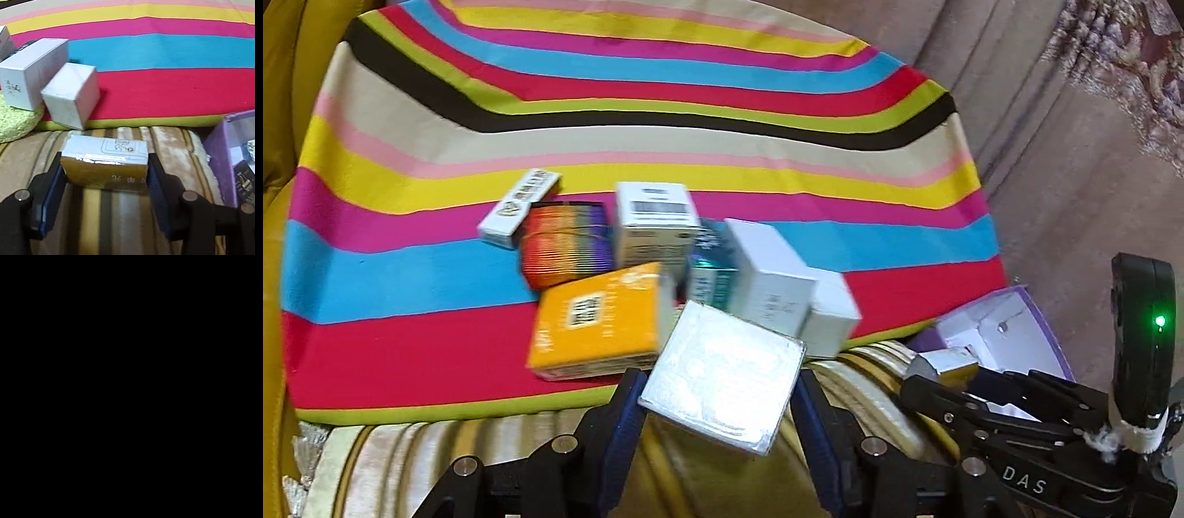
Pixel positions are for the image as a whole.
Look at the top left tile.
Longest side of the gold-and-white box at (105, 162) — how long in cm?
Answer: around 4.4 centimeters
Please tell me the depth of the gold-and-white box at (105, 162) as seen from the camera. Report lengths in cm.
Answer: 9.7 centimeters.
